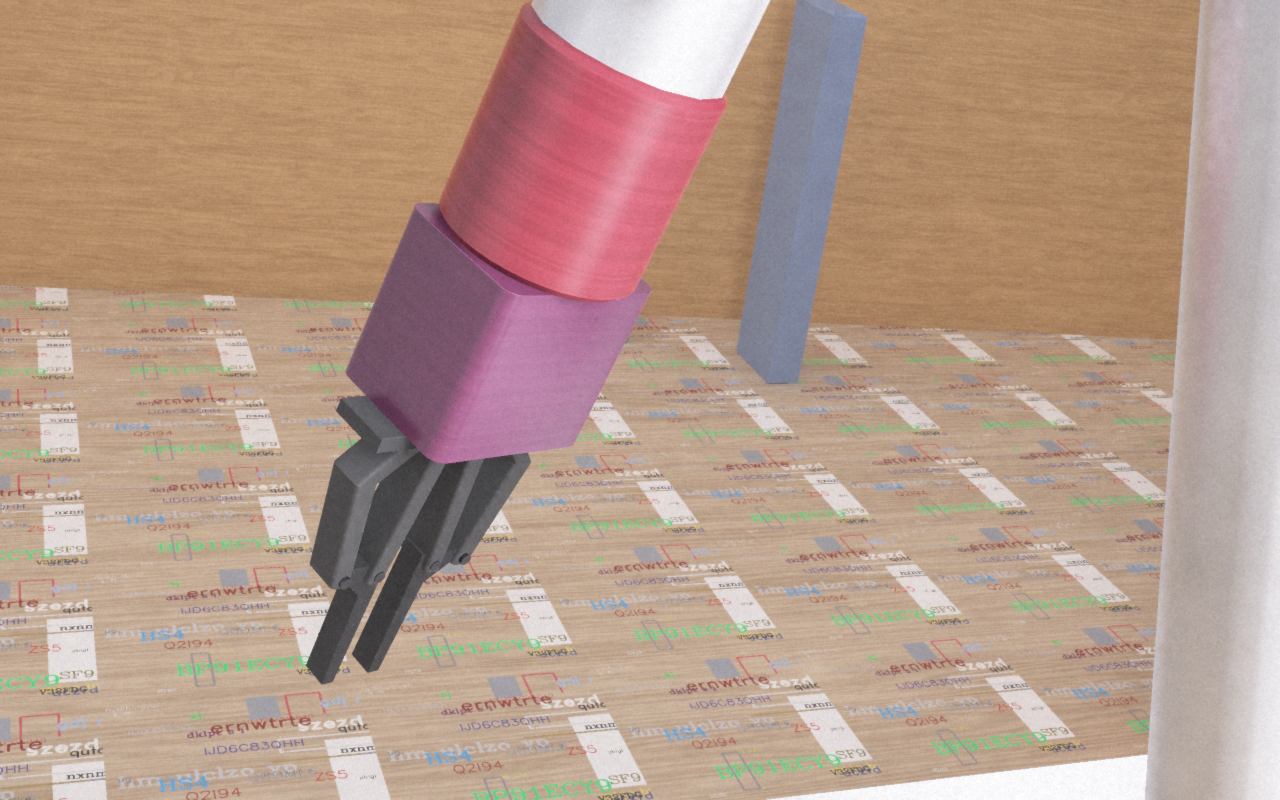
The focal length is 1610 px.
Can you tell me whether the spot at (916, 690) or the spot at (629, 374) is closer to the camera? Answer in a sentence. Of the spot at (916, 690) and the spot at (629, 374), the lower depth value goes to the spot at (916, 690).
Distance of the spot at (384, 595) from the lens? Answer in a sentence. The spot at (384, 595) lies at roughly 1.9 ft from the camera.
Please determine how far apart the spot at (355, 10) and the spot at (629, 374) are. Answer in a sentence. The actual distance between the spot at (355, 10) and the spot at (629, 374) is close to 3.3 ft.
Find the difference in distance from the camera, the spot at (355, 10) versus the spot at (677, 648). Answer in a sentence. Compared with the spot at (677, 648), the spot at (355, 10) is farther from the lens by 2.9 ft.
